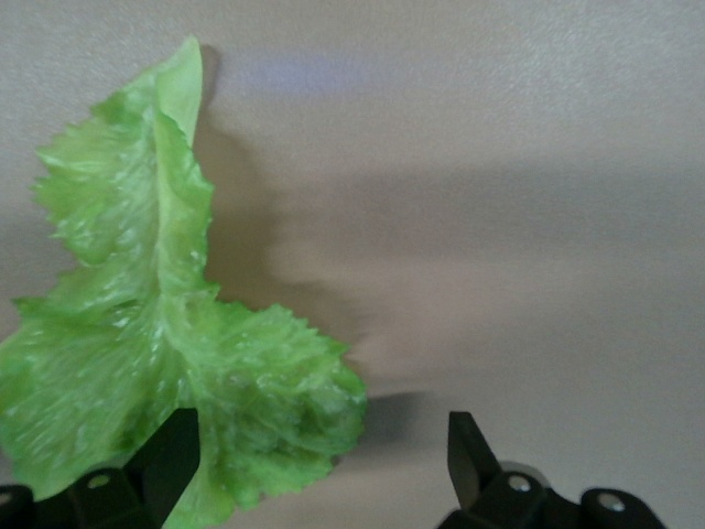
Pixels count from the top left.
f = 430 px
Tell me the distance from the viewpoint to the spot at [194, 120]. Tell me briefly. Roughly 0.13 m.
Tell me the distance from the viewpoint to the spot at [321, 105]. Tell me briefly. Roughly 0.14 m.
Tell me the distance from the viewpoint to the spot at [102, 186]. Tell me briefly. Roughly 0.13 m.
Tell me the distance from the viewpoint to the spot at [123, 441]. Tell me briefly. Roughly 0.15 m.
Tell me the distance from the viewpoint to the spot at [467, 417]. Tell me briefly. Roughly 0.14 m.
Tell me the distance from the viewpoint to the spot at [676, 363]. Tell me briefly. Roughly 0.17 m.
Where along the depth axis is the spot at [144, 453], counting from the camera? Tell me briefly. About 0.12 m.
